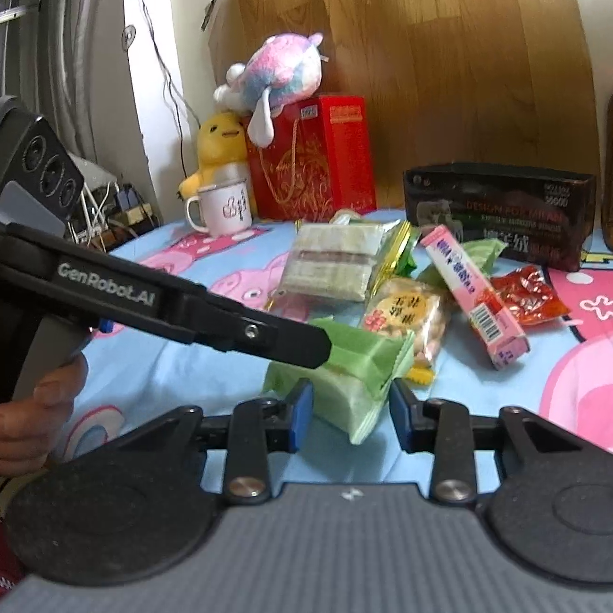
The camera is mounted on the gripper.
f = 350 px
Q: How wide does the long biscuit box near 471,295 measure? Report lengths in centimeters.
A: 2.4 cm
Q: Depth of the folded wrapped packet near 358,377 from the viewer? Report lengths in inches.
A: 5.3 in
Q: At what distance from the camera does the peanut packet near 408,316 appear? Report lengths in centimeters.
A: 22.0 cm
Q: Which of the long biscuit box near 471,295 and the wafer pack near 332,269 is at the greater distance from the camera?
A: the wafer pack
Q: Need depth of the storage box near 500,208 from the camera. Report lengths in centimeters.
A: 29.5 cm
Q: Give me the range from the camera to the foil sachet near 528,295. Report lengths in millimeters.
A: 236 mm
